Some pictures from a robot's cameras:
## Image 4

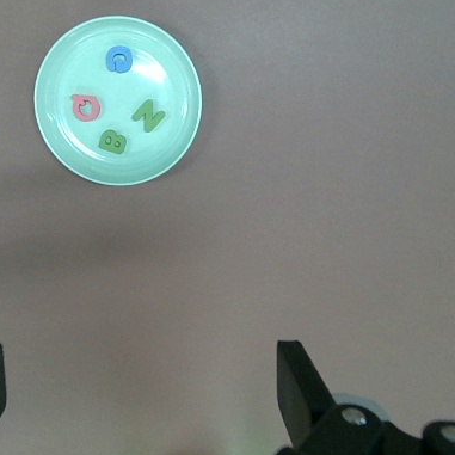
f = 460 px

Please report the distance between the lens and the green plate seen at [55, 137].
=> 56.1 cm
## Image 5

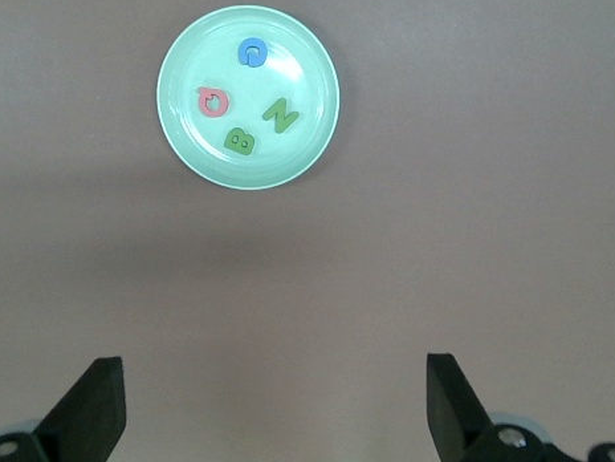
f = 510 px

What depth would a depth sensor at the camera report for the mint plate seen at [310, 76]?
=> 57.0 cm
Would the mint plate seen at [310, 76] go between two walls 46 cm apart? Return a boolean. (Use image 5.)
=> true
